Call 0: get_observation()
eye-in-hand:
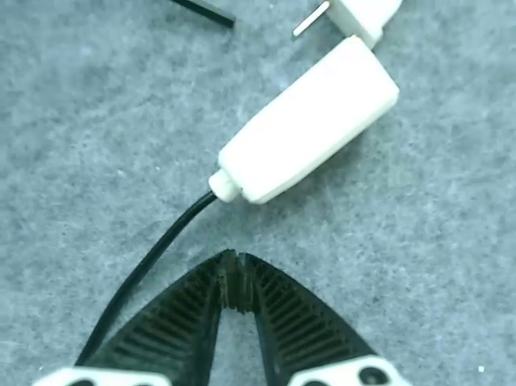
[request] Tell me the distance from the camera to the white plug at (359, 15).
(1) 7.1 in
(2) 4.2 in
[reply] 2
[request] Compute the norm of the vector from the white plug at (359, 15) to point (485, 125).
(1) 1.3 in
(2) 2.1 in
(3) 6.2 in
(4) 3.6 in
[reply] 2
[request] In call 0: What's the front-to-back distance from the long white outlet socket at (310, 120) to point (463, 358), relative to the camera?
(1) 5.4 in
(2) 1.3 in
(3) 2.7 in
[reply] 2
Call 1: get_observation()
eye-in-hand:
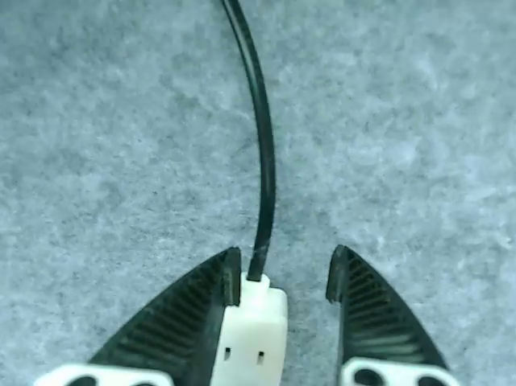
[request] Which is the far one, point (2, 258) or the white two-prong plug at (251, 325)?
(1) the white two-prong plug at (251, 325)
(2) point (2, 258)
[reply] 2
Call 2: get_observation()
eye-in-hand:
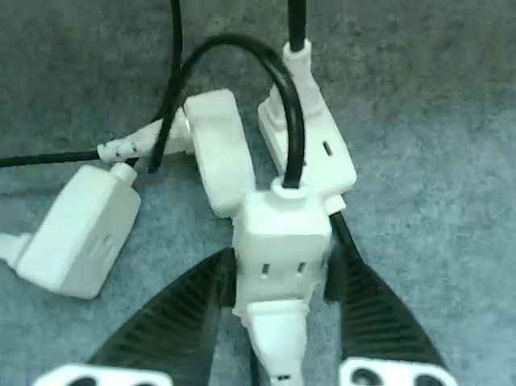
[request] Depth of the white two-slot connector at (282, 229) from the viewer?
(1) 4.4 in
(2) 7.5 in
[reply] 1
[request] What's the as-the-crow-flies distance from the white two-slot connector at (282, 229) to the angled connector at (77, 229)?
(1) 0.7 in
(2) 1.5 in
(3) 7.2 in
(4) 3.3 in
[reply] 4
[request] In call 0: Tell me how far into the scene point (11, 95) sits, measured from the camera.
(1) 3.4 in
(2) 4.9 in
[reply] 2
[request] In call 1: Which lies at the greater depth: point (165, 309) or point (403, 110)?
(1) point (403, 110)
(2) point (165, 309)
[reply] 1
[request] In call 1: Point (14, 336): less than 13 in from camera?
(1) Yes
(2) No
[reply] 1
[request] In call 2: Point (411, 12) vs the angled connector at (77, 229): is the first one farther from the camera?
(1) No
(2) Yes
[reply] 2
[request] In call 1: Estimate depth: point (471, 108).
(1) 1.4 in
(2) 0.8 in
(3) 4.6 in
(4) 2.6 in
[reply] 3
